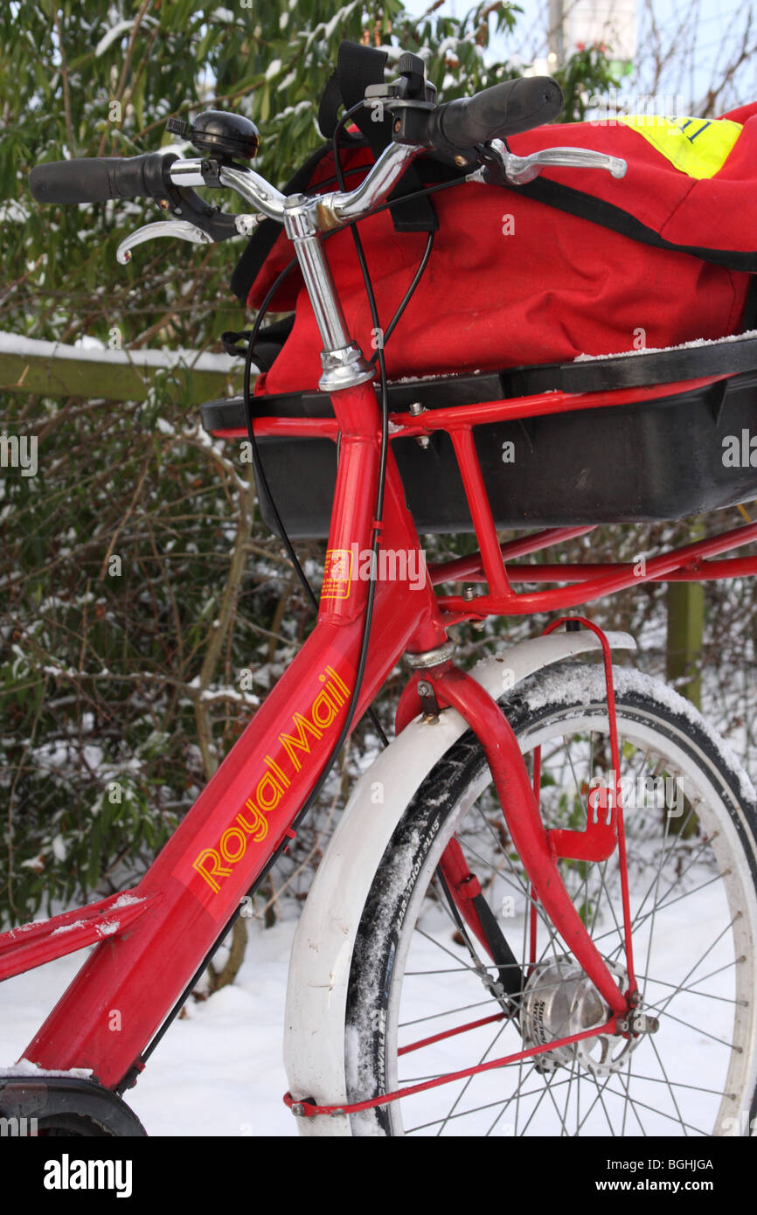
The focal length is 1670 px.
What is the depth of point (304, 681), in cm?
144.1
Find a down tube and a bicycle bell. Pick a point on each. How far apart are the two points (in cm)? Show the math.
Down tube: at (221, 848), depth ≈ 138.6 cm
Bicycle bell: at (218, 135), depth ≈ 137.6 cm
Difference in the image plane ≈ 58.8 cm
Depth difference = 138.6 - 137.6 = 1.0 cm
Straight-line distance = √(difference in the image plane² + depth difference²) = √(58.8² + 1.0²) = 58.8 cm
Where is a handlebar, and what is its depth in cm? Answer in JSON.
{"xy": [326, 208], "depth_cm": 136.6}
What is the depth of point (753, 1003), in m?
1.77
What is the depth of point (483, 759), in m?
1.54
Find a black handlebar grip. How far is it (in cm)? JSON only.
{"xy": [102, 179], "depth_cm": 144.9}
